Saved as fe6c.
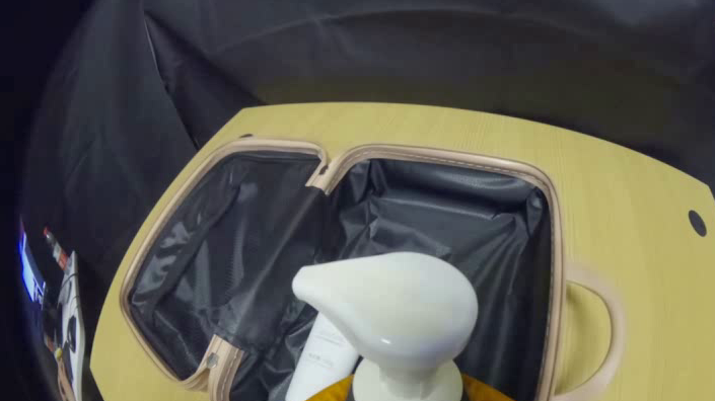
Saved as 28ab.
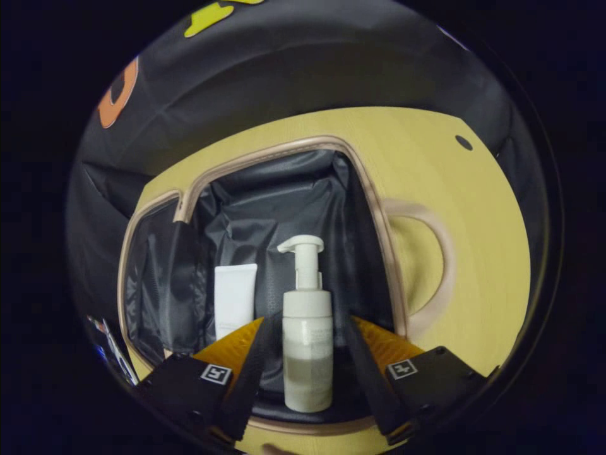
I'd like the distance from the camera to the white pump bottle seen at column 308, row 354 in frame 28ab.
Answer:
4.3 inches
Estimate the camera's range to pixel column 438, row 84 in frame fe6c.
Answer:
19.5 inches
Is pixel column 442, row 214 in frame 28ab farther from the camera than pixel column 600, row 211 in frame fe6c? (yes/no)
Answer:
no
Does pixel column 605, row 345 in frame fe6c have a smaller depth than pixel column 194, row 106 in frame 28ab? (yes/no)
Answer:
yes
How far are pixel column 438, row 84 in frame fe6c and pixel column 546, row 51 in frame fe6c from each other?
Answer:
7.7 inches
